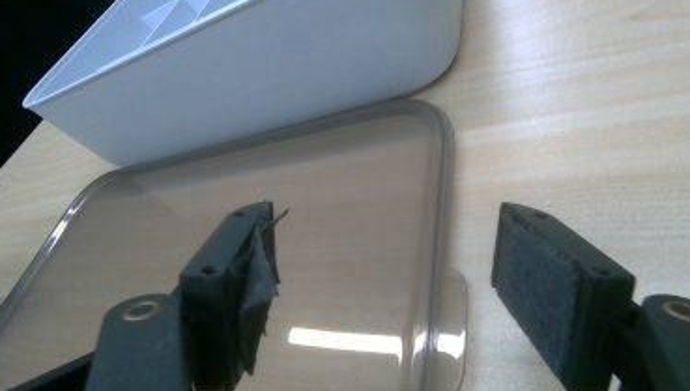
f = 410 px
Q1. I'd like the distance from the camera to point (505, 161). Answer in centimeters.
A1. 17.2 cm.

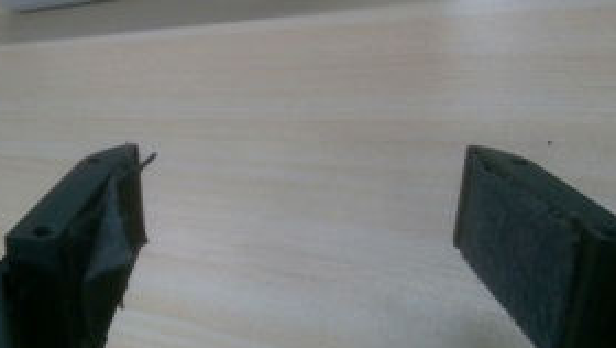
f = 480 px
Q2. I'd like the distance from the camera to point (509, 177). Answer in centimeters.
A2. 8.6 cm.

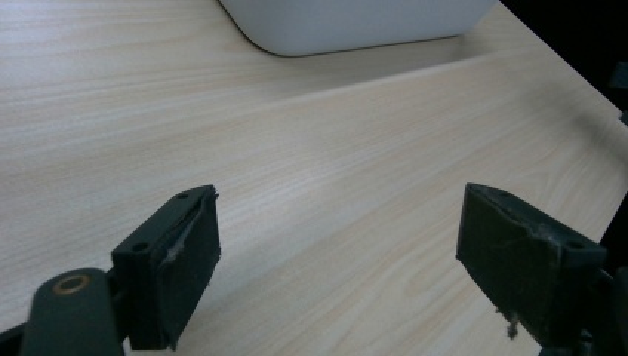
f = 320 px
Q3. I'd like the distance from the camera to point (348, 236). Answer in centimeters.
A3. 16.3 cm.

